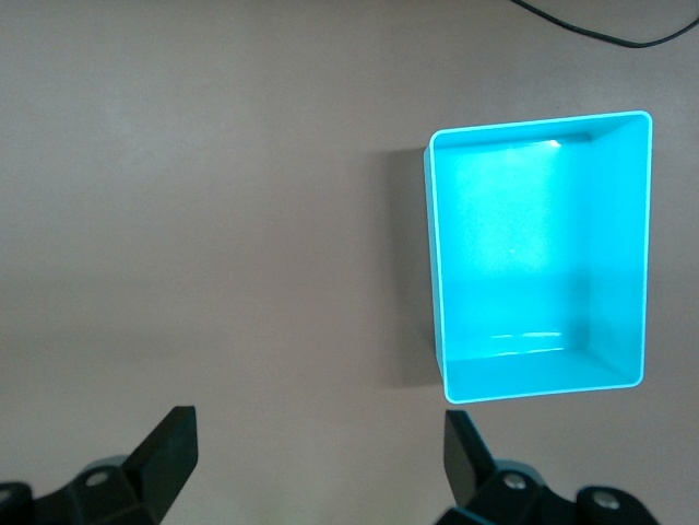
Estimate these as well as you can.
### Would you say pixel (225, 90) sits under 10 in away from the camera? Write 1 for yes and 0 for no.
0

### What is the distance between the camera and pixel (664, 325)?
~23.4 in

### Give me the depth of pixel (379, 324).
~23.4 in

### Along the viewing direction, how far away is pixel (528, 398)?
~24.2 in

### What's the length of the vector from pixel (379, 324) to pixel (225, 90)?
~14.6 in

